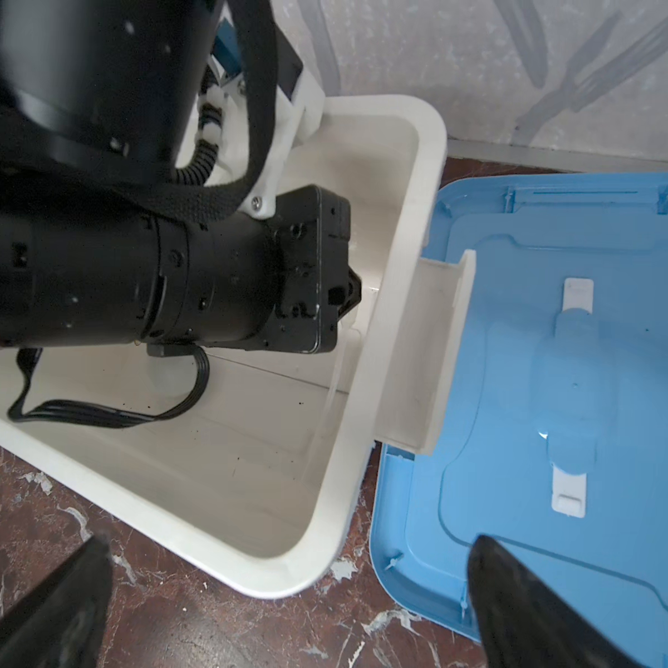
Operator: I wonder which is closer to the gripper fingertips, the blue lid near (603,405) or the white tub near (285,578).
Robot: the white tub
